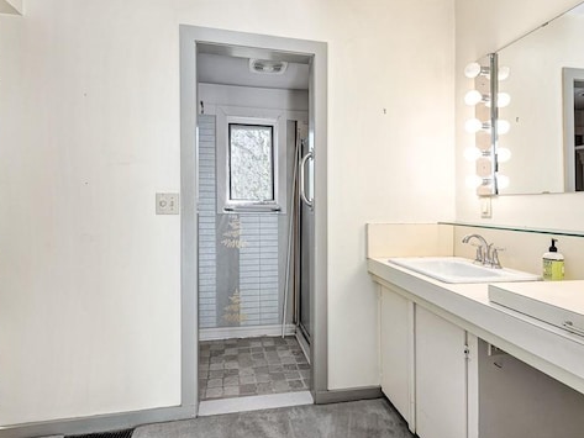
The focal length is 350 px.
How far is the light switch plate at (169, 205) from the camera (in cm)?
186.3
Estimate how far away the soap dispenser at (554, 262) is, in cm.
142.8
